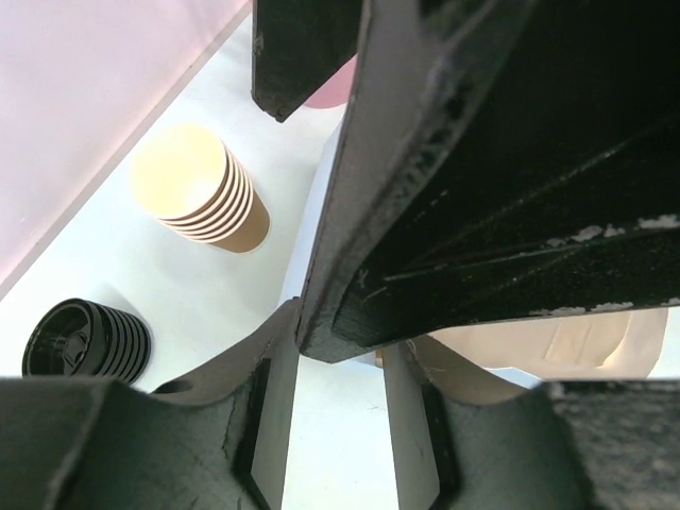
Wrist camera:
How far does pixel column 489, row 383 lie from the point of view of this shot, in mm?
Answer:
It's about 75 mm away.
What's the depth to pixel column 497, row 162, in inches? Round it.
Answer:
It's roughly 2 in from the lens.
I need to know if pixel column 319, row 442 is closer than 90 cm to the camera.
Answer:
yes
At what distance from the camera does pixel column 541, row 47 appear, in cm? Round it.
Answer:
It's about 4 cm away.
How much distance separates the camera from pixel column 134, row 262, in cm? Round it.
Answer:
Pixel column 134, row 262 sits about 50 cm away.
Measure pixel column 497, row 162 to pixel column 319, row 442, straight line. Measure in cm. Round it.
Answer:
approx 41 cm
